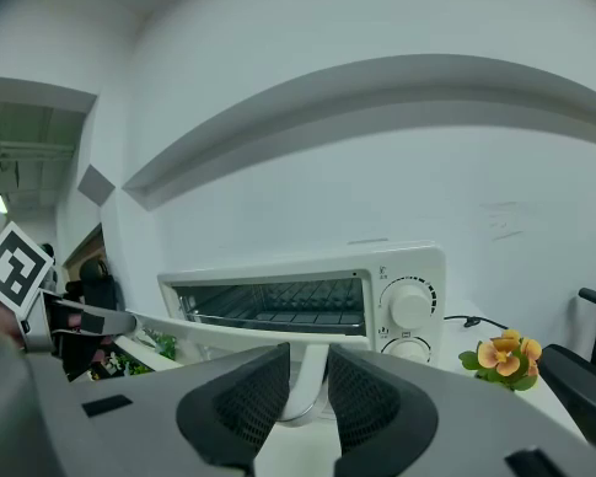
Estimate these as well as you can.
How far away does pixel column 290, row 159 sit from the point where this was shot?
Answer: ~629 millimetres
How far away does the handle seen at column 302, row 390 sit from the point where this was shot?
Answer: ~89 millimetres
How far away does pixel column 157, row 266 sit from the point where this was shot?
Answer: ~965 millimetres
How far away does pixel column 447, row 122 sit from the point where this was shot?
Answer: ~436 millimetres
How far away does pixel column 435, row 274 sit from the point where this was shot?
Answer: ~138 millimetres
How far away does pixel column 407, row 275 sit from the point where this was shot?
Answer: ~147 millimetres
